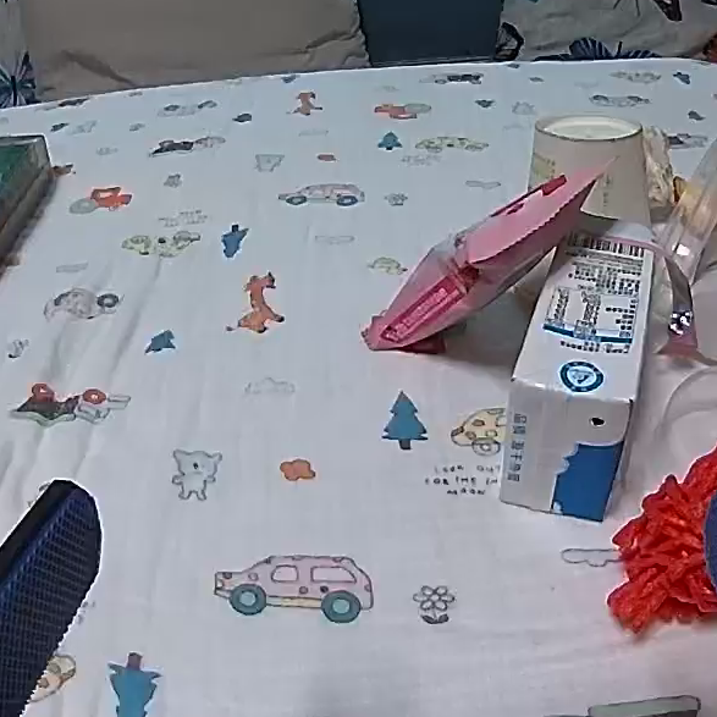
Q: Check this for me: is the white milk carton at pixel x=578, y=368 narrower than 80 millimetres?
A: Yes.
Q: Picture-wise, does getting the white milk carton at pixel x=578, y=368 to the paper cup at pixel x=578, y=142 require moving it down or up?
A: Up.
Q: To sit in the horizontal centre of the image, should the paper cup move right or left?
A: Left.
